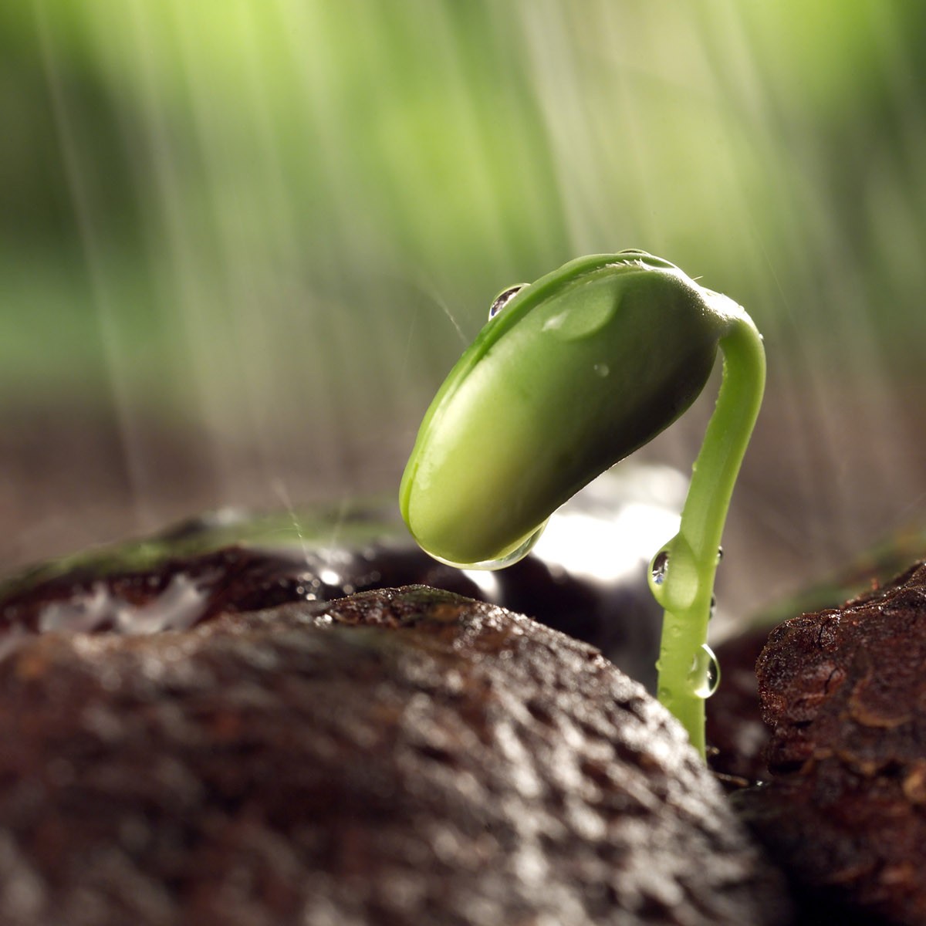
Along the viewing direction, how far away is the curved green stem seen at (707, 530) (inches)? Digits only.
2.9
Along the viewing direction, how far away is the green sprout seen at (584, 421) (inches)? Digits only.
2.6
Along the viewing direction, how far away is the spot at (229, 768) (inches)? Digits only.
2.1
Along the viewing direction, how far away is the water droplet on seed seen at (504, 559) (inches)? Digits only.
3.0
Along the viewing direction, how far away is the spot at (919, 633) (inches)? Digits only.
2.6
